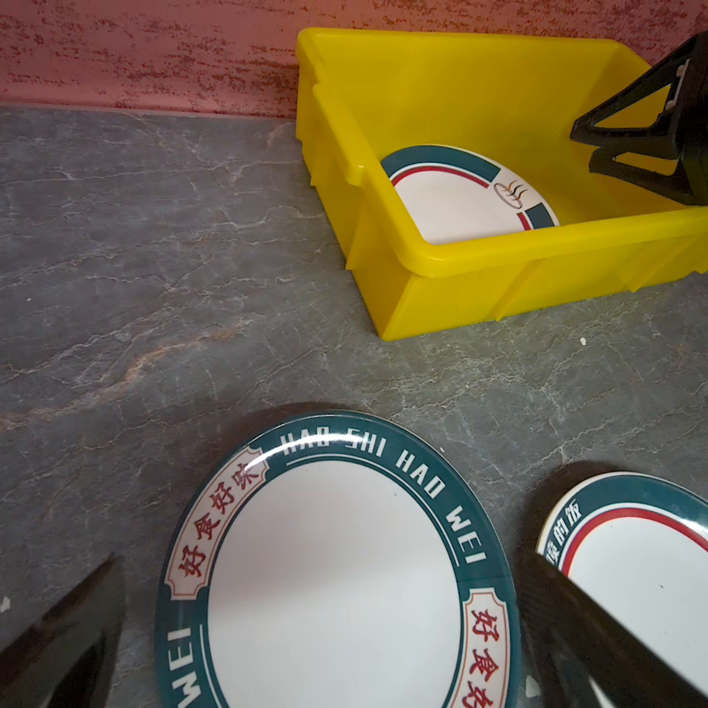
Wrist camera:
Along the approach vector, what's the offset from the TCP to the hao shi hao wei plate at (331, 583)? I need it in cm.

7.5

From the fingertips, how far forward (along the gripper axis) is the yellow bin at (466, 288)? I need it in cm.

18.7

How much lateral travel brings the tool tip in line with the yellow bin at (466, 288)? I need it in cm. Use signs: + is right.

+9.4

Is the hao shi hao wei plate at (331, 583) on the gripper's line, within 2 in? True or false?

false

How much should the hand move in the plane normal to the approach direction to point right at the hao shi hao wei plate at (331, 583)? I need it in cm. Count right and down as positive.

+0.4, +11.1

